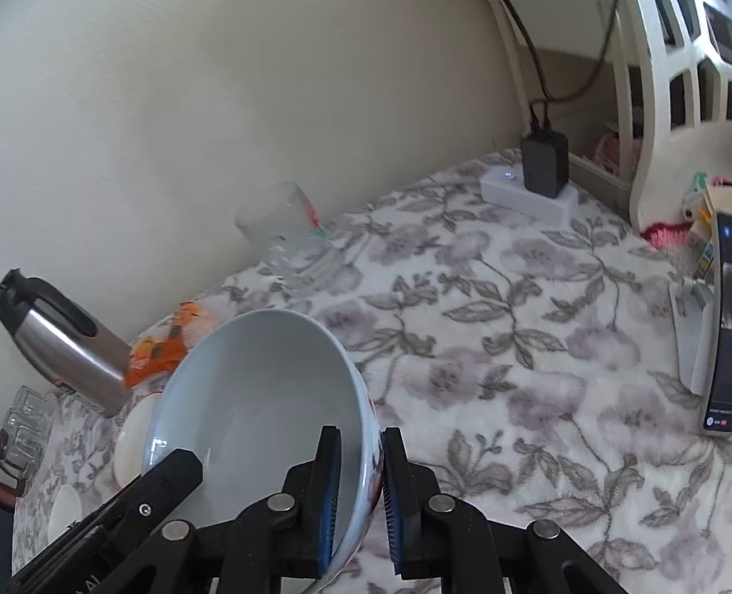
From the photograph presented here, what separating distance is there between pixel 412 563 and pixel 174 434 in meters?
0.123

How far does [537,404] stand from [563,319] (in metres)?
0.083

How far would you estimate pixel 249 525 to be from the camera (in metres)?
0.062

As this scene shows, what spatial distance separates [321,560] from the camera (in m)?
0.059

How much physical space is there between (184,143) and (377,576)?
0.528m

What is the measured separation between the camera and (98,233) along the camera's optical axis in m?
0.416

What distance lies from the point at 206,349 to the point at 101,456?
1.412 feet

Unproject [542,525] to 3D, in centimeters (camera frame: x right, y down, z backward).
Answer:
(4.3, 5.2, -6.0)

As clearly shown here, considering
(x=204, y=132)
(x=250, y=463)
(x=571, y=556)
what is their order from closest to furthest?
(x=571, y=556), (x=250, y=463), (x=204, y=132)

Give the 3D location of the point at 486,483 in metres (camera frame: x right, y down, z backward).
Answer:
(0.084, 0.124, -0.198)

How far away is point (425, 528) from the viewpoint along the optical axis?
0.068 m

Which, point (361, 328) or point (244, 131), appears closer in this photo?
point (361, 328)

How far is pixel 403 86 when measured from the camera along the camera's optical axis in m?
0.426

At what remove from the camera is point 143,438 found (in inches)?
11.92

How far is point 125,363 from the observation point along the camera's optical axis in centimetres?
42.4

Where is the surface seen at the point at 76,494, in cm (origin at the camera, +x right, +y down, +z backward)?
(-34.8, 21.9, -24.8)

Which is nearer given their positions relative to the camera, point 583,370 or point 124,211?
point 583,370

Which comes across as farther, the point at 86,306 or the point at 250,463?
the point at 86,306

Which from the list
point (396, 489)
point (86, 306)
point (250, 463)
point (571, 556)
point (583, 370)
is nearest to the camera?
point (571, 556)

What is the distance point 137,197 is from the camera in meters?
0.412

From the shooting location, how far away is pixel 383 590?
0.557ft

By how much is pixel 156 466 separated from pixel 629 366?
1.024ft

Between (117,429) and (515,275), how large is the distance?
55.0 cm
